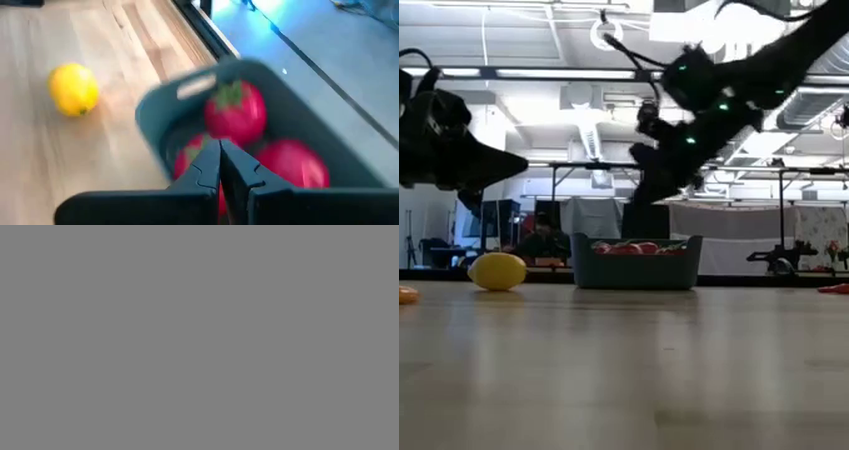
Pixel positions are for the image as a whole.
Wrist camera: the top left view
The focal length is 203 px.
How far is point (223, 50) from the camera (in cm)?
30.9
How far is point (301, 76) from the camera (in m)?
1.640
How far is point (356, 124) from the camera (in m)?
1.441
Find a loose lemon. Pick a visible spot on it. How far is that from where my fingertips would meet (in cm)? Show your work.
Where the fingertips would meet: pixel (222, 147), depth ≈ 10.9 cm
Loose lemon: pixel (74, 89), depth ≈ 21.1 cm
Forward = object depth - fingertip depth = 21.1 - 10.9 = 10.2 cm
Right of the fingertips ≈ -14.6 cm
Down from the fingertips ≈ -4.3 cm
Straight-line distance = sqrt(forward^2 + right^2 + down^2) = sqrt(10.2^2 + (-14.6)^2 + (-4.3)^2) = 18.3 cm
